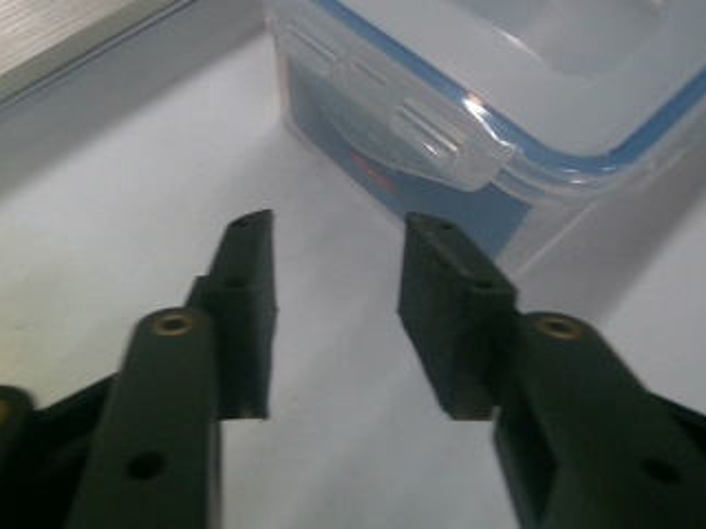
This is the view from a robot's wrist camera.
Estimate the camera's range to the container at [521, 100].
(1) 11.9 centimetres (2) 7.0 centimetres
Answer: 1
What's nearer the camera in this picture, pixel [82, 333] or pixel [190, 351]?
(1) pixel [190, 351] (2) pixel [82, 333]
Answer: 1
For pixel [78, 322] and pixel [80, 126], which is farther from the camera?
(1) pixel [78, 322] (2) pixel [80, 126]
Answer: 2
What is the distance between the camera and pixel [208, 395]?
(1) 6.1 centimetres (2) 2.8 centimetres
Answer: 1
What distance is pixel [687, 395] from the camera at?
(1) 15.8 centimetres (2) 10.5 centimetres
Answer: 1
Depth reading at pixel [519, 113]?
(1) 23.5 centimetres (2) 5.8 centimetres (3) 11.6 centimetres
Answer: 3
